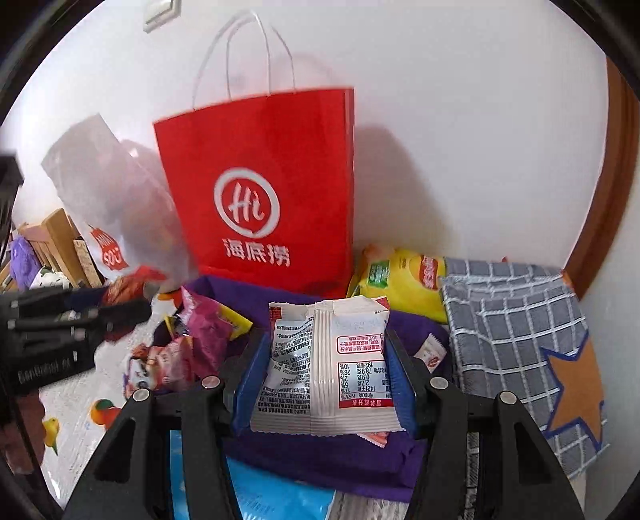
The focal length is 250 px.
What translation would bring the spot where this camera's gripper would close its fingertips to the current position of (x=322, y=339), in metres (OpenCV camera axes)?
(-0.002, -0.004, -0.014)

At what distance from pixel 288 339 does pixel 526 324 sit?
1.074 ft

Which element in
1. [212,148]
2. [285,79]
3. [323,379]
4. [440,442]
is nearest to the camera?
[440,442]

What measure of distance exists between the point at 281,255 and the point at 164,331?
7.19 inches

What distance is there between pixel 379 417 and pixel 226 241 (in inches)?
10.90

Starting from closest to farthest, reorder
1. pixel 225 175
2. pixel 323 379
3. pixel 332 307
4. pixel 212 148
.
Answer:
pixel 323 379, pixel 332 307, pixel 212 148, pixel 225 175

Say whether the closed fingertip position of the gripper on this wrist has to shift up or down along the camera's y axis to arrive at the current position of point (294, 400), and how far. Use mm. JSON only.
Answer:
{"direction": "down", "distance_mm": 19}

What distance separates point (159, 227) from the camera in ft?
1.013

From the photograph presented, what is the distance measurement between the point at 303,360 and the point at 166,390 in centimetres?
19.7

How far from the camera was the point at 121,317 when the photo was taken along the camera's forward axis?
0.385 ft

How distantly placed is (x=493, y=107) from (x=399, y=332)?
13.25 inches

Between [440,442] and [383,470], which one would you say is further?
[383,470]

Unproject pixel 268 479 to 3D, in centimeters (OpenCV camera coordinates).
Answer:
(-4.3, 15.8, 13.4)

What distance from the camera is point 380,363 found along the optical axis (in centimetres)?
10.1

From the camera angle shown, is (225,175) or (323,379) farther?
(225,175)

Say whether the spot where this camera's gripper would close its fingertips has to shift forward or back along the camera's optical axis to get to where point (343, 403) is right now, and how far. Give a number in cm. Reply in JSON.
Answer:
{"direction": "back", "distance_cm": 3.8}

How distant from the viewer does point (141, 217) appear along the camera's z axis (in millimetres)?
279

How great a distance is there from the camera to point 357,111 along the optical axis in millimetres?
274

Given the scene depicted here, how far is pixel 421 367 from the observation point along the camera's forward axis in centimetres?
8.2

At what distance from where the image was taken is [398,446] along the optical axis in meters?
0.187

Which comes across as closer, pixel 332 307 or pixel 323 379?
pixel 323 379

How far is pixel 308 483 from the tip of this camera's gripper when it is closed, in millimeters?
136

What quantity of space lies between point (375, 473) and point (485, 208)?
0.384m

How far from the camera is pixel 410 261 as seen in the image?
33.8 cm

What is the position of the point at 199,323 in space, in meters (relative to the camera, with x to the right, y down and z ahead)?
(-0.137, 0.056, 0.241)

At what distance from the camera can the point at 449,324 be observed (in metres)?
0.244

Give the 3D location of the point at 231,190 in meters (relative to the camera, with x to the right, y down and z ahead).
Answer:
(-0.102, -0.089, 0.245)
